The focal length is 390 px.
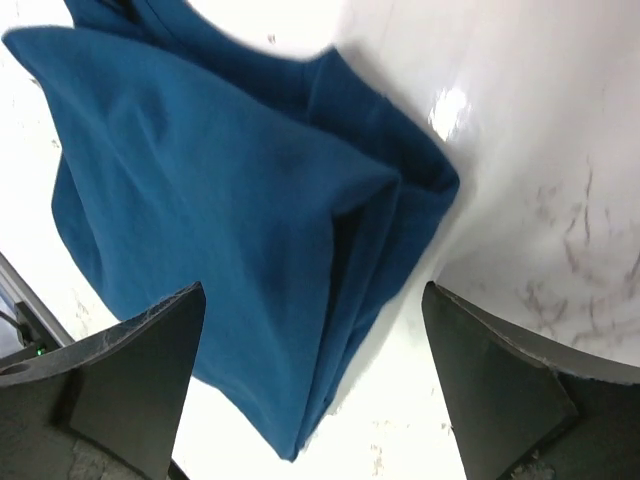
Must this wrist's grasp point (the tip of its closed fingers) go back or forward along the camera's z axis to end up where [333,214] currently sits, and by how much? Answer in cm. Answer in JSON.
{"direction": "back", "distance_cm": 2.2}

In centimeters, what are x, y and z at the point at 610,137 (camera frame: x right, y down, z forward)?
(8.0, -2.8, 10.6)

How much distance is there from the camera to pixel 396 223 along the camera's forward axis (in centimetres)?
13.9

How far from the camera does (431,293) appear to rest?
0.470 ft

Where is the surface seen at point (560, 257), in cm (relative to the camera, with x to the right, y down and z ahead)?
(7.6, 0.5, 12.2)

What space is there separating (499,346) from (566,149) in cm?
6.4

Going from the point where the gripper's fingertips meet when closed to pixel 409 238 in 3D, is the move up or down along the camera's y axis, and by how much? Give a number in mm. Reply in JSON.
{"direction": "up", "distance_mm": 22}

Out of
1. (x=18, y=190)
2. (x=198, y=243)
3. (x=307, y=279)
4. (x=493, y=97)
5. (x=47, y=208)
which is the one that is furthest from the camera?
(x=18, y=190)

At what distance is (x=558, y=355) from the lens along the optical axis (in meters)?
0.081

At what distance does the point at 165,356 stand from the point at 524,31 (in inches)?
5.50

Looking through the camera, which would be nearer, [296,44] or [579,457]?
[579,457]

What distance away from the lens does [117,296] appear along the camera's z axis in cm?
23.8

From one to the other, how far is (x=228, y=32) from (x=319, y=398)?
0.172m

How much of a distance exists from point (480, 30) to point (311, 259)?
0.090m

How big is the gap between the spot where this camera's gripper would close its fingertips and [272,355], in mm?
42

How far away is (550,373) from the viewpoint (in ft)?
0.230

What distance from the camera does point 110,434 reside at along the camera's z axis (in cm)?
8.3

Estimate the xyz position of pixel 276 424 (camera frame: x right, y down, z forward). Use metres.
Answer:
(-0.021, 0.094, 0.198)

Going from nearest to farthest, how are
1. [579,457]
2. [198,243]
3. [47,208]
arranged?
[579,457]
[198,243]
[47,208]

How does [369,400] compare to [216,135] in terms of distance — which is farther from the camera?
[369,400]

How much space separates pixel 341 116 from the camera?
0.149 m

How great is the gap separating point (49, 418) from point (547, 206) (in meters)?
0.135

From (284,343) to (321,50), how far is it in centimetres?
11.8

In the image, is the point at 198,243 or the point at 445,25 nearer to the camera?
the point at 445,25

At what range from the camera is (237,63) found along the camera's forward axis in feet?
0.581

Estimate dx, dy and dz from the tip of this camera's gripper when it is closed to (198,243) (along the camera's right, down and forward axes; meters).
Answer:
(-0.053, -0.020, 0.029)

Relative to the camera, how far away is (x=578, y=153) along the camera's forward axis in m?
0.112
